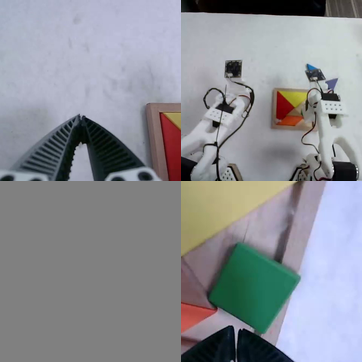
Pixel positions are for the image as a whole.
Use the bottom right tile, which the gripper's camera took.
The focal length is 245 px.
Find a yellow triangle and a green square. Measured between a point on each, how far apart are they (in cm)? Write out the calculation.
Yellow triangle: at (208, 201), depth ≈ 12.1 cm
Green square: at (254, 288), depth ≈ 13.4 cm
Difference in the image plane ≈ 4.8 cm
Depth difference = 13.4 - 12.1 = 1.3 cm
Straight-line distance = sqrt(difference in the image plane^2 + depth difference^2) = sqrt(4.8^2 + 1.3^2) = 5.0 cm
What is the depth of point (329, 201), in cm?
12.7
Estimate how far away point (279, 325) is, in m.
0.146
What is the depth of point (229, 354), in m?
0.123
